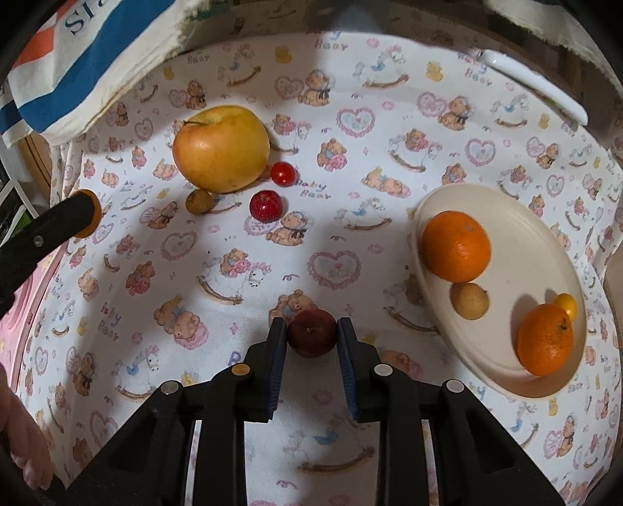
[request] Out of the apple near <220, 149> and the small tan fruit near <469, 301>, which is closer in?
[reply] small tan fruit
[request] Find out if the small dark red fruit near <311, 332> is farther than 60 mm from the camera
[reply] Yes
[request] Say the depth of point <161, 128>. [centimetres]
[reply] 22.1
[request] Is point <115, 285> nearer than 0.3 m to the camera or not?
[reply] Yes
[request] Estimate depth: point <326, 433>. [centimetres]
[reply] 10.3
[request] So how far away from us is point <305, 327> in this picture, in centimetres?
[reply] 11.7
